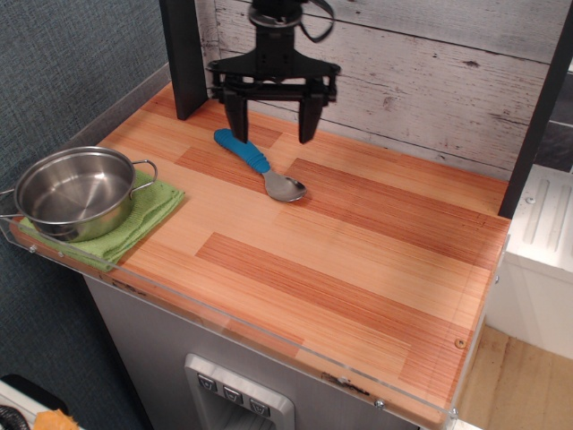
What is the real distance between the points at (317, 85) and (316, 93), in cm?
0.8
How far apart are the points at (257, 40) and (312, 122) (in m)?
0.083
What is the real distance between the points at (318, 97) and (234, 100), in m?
0.066
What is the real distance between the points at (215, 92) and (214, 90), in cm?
0.3
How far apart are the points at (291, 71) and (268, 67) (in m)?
0.018
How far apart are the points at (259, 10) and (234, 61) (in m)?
0.055
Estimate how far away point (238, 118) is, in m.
0.442
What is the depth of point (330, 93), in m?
0.435
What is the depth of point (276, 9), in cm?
37.5
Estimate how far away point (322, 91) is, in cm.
42.7
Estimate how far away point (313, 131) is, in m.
0.452
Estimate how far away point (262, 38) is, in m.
0.392
